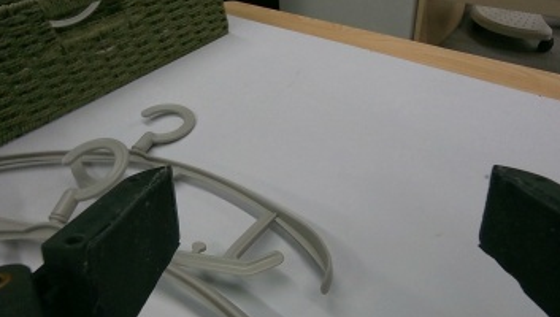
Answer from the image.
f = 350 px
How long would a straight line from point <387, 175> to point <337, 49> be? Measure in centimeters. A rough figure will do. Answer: about 24 cm
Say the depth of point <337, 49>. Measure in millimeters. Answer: about 465 mm
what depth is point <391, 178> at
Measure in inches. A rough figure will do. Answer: about 11 in
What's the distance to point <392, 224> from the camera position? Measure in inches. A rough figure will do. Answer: about 10 in
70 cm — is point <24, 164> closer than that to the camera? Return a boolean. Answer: true
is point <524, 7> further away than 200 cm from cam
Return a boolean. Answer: false
